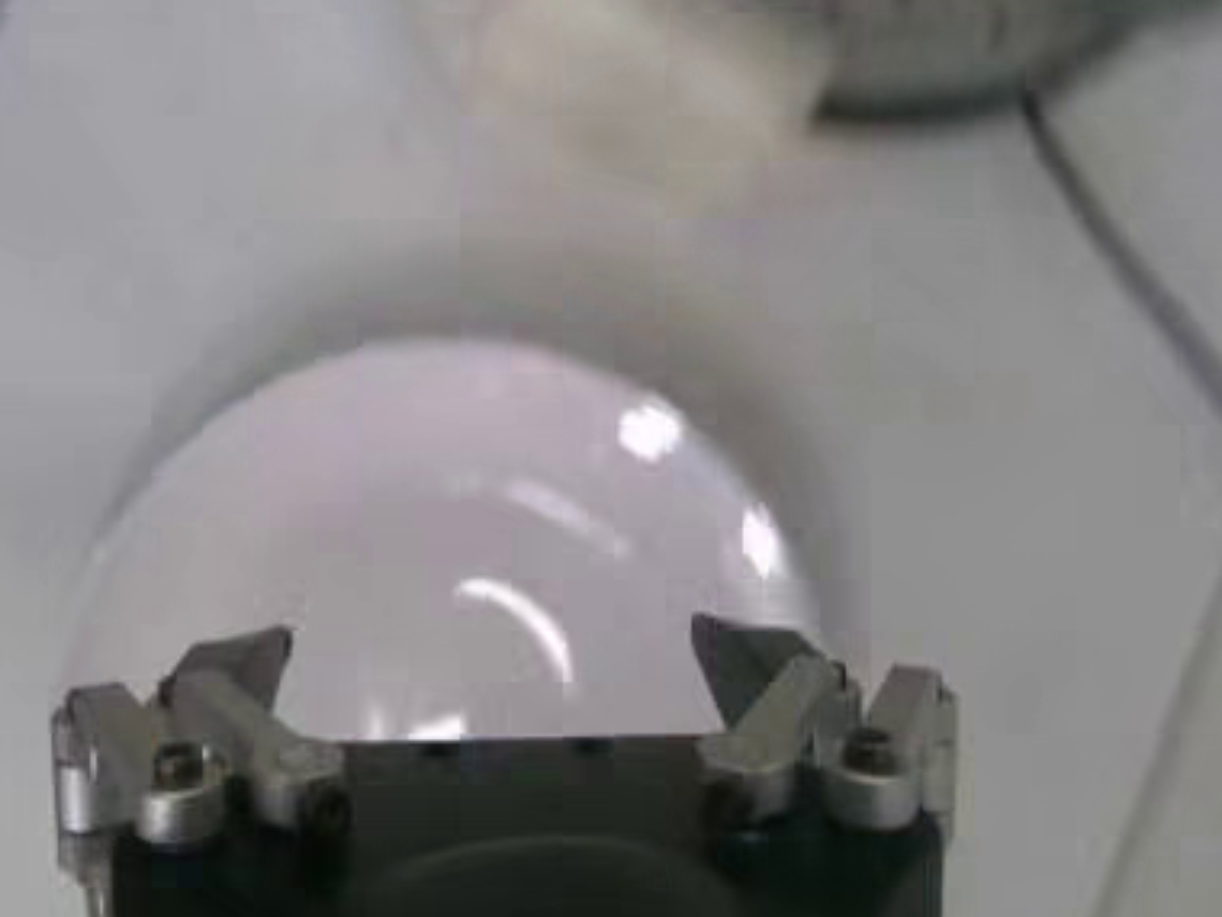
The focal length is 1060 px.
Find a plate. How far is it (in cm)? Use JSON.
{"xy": [400, 532], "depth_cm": 44.2}
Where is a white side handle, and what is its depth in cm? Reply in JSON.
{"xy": [651, 46], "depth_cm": 25.4}
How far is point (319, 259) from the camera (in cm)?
44.6
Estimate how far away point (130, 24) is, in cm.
43.8
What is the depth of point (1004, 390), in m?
0.47
